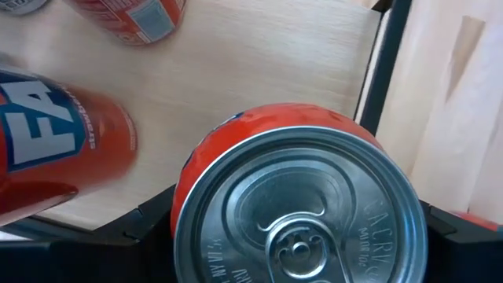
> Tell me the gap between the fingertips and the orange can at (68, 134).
3.4 inches.
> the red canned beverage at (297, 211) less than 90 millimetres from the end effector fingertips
Yes.
